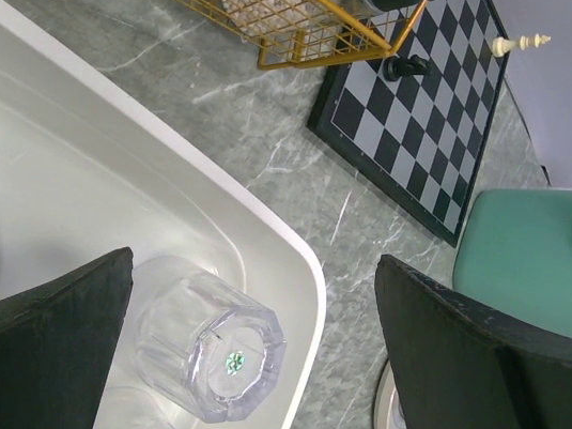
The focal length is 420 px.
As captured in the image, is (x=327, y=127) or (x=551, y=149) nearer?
(x=327, y=127)

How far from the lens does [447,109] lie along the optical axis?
498 mm

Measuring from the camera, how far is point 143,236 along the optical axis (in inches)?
10.63

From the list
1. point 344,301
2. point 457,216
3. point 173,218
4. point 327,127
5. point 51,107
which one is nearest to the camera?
point 51,107

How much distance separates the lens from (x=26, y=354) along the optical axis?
3.30 inches

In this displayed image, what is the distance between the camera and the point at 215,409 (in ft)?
0.710

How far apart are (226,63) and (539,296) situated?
461 millimetres

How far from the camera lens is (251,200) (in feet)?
0.752

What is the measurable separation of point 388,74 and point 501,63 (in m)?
0.294

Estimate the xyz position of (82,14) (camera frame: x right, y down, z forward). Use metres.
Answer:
(-0.115, -0.114, 0.230)

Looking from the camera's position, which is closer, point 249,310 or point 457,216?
point 249,310

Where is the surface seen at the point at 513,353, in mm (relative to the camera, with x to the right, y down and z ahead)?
(36, 22, 67)

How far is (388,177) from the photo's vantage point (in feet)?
1.410

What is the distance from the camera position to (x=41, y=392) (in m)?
0.090

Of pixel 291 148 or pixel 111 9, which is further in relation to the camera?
pixel 291 148

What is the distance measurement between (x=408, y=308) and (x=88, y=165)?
0.654 feet

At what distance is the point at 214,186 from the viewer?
217 millimetres

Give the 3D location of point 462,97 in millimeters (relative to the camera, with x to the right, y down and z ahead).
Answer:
(217, -144, 521)

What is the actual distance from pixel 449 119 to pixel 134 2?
0.386m

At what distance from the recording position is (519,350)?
2.64 inches

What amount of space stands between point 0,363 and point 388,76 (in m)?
0.399

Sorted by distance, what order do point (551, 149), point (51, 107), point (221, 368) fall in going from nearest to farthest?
1. point (51, 107)
2. point (221, 368)
3. point (551, 149)

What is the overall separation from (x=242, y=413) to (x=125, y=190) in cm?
14.7
